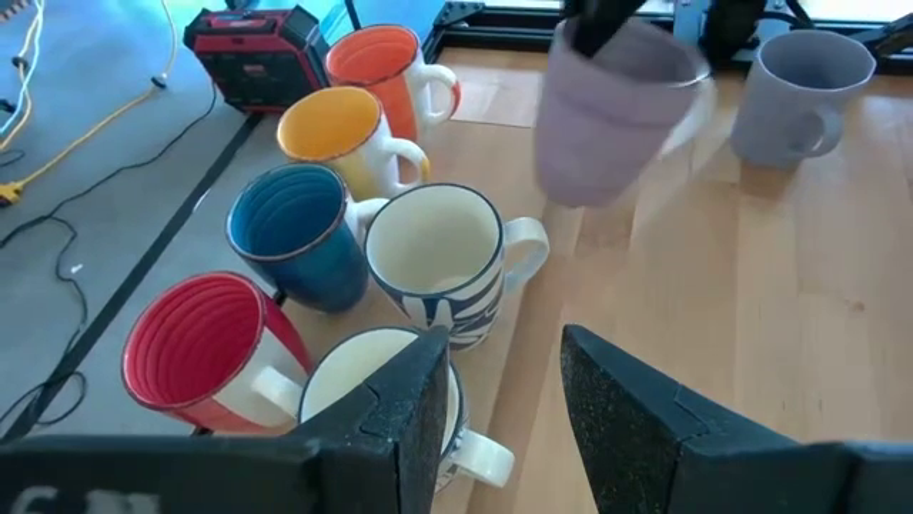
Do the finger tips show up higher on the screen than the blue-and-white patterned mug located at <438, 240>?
No.

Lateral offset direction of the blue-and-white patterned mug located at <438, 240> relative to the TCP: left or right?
For the blue-and-white patterned mug located at <438, 240>, it's left.

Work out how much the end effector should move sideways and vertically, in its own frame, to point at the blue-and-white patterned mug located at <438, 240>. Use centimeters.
The sideways and vertical offset from the gripper's axis to the blue-and-white patterned mug located at <438, 240> is 2.4 cm to the left and 2.9 cm down.

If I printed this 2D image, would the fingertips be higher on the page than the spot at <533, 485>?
Yes.

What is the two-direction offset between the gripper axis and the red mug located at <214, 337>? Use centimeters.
The in-plane displacement from the gripper axis to the red mug located at <214, 337> amounts to 17.9 cm to the left and 10.1 cm down.

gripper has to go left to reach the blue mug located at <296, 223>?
Yes.

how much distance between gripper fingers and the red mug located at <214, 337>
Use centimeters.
The red mug located at <214, 337> is 27.4 cm away.

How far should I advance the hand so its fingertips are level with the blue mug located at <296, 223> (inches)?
About 9.9 in along the axis.

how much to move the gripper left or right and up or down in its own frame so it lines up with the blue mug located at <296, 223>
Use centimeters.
In gripper coordinates, pointing the fingers straight at the blue mug located at <296, 223> calls for a shift of 13.9 cm to the left and 3.9 cm down.

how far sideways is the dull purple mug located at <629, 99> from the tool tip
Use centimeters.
8.0 cm to the right, roughly.

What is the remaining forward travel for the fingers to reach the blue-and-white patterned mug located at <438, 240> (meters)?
About 0.174 m.

